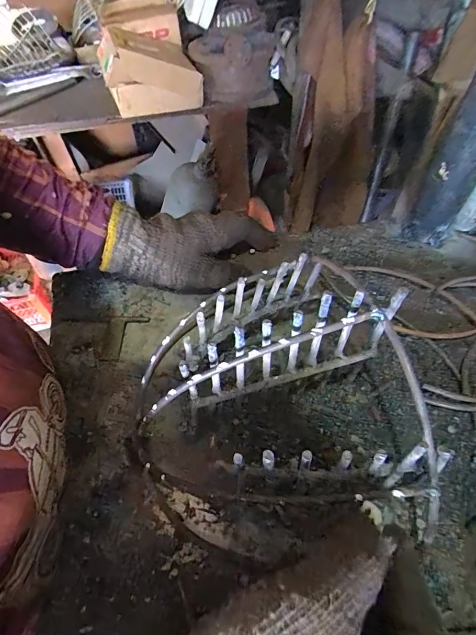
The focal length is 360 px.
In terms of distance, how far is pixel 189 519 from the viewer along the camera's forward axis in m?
0.265

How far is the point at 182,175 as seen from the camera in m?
1.120

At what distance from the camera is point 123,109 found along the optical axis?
87.0cm

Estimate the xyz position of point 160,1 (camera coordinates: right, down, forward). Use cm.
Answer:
(-22.2, -90.2, 103.6)

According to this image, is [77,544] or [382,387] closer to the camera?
[77,544]

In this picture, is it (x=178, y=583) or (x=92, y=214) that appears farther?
(x=92, y=214)

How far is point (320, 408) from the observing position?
313mm

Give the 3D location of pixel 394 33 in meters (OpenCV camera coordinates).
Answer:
(0.435, -0.792, 1.010)

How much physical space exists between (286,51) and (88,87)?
63.0 centimetres

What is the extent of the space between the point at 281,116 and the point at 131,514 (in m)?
1.244

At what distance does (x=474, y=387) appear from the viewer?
12.57 inches

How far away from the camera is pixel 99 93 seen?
114.5cm

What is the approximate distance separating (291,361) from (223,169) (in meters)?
0.970

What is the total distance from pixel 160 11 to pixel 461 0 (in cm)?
75.2

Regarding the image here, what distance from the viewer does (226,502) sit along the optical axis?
0.887ft

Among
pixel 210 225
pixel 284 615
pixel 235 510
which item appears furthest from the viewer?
pixel 210 225

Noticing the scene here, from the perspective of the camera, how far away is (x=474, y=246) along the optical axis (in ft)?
1.388

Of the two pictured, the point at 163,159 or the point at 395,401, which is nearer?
the point at 395,401

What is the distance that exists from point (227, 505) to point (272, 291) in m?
0.171

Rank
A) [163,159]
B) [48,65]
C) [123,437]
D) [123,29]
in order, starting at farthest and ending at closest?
[163,159], [48,65], [123,29], [123,437]

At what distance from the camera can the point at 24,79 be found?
107.7 centimetres

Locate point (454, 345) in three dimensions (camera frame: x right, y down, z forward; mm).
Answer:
(207, 27, 347)

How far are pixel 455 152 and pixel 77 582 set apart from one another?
46.6cm
